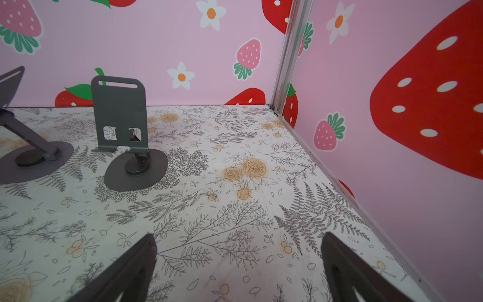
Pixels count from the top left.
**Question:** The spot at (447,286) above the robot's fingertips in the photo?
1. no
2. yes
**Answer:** 1.

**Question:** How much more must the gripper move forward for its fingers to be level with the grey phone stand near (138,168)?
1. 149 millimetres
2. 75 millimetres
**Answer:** 1.

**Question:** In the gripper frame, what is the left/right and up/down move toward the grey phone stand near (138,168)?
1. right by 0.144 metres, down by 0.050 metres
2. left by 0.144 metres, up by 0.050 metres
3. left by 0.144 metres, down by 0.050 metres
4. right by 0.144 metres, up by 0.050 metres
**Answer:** 3.

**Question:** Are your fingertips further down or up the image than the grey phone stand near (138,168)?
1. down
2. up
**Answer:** 1.

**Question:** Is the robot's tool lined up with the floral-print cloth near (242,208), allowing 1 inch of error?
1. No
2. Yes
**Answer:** 1.

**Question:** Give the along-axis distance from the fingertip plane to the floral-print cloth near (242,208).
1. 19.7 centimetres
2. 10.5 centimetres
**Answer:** 2.

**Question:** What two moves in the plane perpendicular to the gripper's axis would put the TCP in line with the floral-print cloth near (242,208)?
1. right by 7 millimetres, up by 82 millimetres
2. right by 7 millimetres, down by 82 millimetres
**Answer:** 2.

